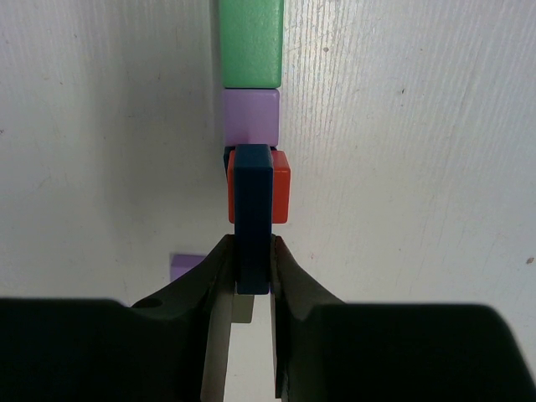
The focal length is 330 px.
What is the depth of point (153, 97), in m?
0.19
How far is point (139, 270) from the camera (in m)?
0.24
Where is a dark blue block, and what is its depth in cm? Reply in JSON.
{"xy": [254, 167], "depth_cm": 11.9}
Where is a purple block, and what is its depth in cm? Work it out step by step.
Location: (249, 109)
Opposite edges: (224, 117), (278, 117)
Apparent span = 278 − 224 = 54 px
Real span ≈ 2.8 cm
Distance = focal length × real span / apparent span = 330 × 2.8 / 54 = 17.1 cm
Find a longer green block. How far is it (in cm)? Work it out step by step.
Location: (249, 23)
Opposite edges: (221, 44), (281, 44)
Apparent span = 281 − 221 = 60 px
Real span ≈ 2.9 cm
Distance = focal length × real span / apparent span = 330 × 2.9 / 60 = 15.9 cm
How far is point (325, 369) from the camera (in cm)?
3.5
